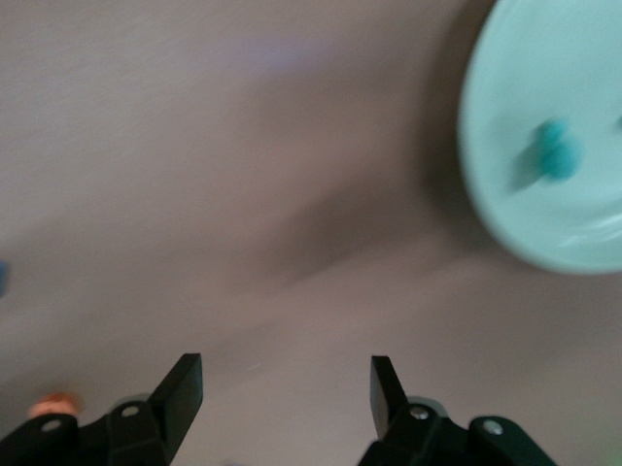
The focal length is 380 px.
The spot at (244, 439) or the spot at (18, 304): which one is farther away from the camera? the spot at (244, 439)
The spot at (562, 215) or the spot at (585, 57): which one is farther away from the camera? the spot at (562, 215)
The spot at (357, 185) or the spot at (421, 357): which one is farther away from the camera? the spot at (421, 357)
How far is the spot at (125, 328) from me, looking through this camera in cm? 25.4cm
The spot at (244, 439) to the spot at (585, 57), how far in cm? 34.6cm
What's the as-the-crow-flies distance from the spot at (18, 304) to the spot at (357, 185) in cm? 22.9cm
